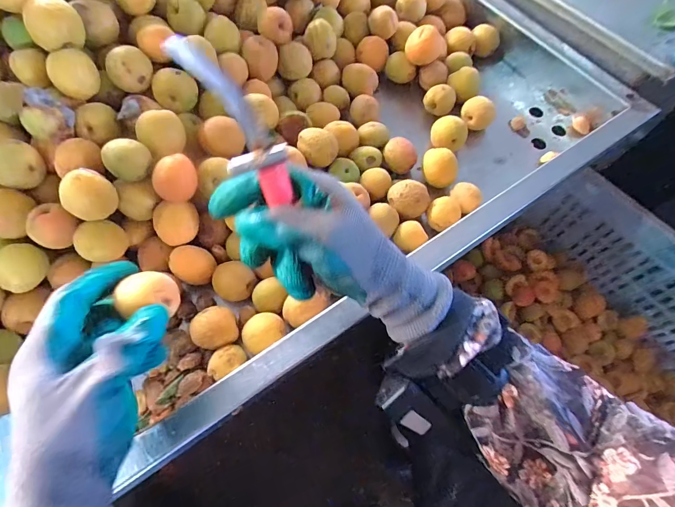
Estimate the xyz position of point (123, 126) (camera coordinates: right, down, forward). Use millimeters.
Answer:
(-217, -129, 386)

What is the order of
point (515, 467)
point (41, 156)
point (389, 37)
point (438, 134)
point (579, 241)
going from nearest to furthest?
point (515, 467) < point (41, 156) < point (438, 134) < point (389, 37) < point (579, 241)

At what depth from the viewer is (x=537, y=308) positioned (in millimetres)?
668

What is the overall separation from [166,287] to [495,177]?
0.379 m

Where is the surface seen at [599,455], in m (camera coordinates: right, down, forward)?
(0.173, 0.133, 0.250)

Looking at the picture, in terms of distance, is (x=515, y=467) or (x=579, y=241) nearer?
(x=515, y=467)

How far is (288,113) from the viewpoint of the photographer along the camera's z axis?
0.442 m

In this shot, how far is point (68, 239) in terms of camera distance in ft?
1.145

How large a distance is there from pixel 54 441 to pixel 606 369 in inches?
30.32

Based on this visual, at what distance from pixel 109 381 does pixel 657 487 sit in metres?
0.315

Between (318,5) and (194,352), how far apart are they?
1.497 feet

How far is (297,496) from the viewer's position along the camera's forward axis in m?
0.643

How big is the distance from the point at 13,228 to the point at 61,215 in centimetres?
4.1

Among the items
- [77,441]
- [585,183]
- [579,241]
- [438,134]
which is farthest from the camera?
[579,241]

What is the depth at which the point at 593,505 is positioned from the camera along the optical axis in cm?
24.1

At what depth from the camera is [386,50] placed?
0.516 m

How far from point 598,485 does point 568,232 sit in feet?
1.791

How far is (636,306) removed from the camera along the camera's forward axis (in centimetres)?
66.9

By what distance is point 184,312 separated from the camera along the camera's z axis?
1.259 feet

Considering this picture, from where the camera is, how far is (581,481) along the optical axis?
247mm

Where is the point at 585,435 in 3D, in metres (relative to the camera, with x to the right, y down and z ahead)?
(0.165, 0.121, 0.254)

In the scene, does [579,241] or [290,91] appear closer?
[290,91]

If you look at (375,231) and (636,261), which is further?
(636,261)
